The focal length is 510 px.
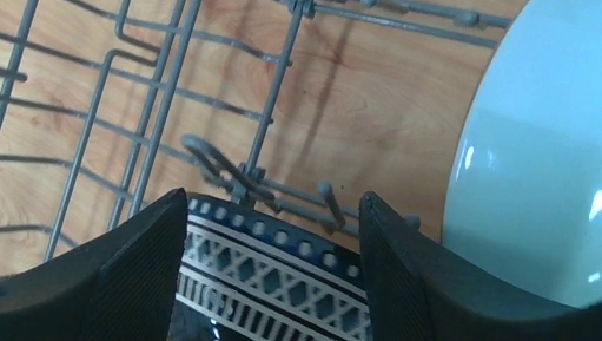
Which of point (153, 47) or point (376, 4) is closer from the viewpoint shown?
point (376, 4)

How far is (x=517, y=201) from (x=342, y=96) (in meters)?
0.166

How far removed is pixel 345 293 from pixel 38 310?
0.089 metres

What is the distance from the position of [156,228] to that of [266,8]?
209 mm

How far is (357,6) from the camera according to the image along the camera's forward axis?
0.273 m

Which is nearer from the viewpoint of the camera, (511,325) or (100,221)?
(511,325)

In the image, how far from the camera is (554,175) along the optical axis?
4.51 inches

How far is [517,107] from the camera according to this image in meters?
0.115

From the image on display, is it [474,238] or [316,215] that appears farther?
[316,215]

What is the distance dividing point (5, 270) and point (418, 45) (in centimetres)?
30.6

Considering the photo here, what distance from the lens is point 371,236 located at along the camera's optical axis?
12.0cm

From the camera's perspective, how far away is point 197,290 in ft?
0.490

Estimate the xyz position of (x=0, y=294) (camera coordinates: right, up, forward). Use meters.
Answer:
(-0.045, -0.018, 0.076)

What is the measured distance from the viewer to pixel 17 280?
85mm

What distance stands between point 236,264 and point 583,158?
9.2cm

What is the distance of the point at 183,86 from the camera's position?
12.06 inches

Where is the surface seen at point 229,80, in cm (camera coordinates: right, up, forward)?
(-4.3, 5.3, 29.6)

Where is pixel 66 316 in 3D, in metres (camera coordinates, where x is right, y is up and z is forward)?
(-0.033, -0.020, 0.071)

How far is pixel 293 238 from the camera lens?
0.141 metres

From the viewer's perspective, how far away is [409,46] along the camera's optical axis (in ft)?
0.858

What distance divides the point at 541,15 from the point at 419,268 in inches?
2.76

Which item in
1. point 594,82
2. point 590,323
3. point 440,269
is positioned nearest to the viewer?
point 590,323

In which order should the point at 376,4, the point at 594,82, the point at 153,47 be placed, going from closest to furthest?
the point at 594,82 → the point at 376,4 → the point at 153,47
